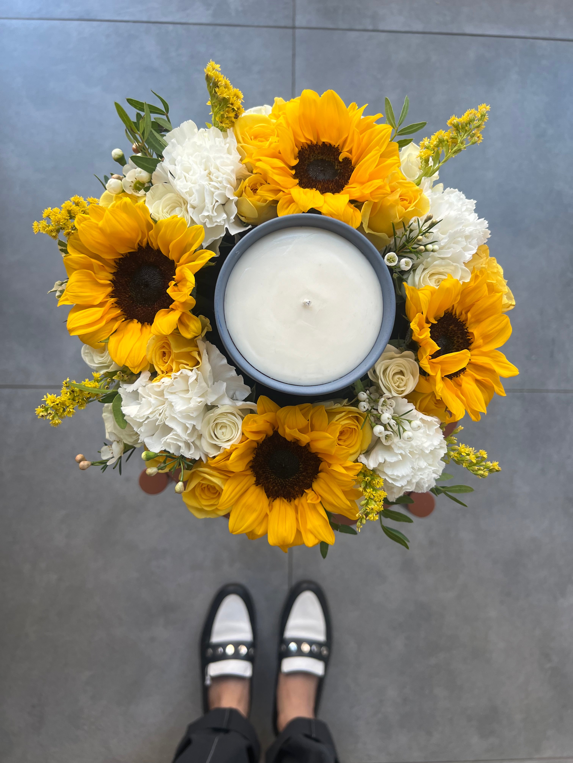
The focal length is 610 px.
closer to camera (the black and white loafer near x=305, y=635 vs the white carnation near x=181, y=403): The white carnation
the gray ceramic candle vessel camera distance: 0.44 m
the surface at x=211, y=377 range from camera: 0.47 m
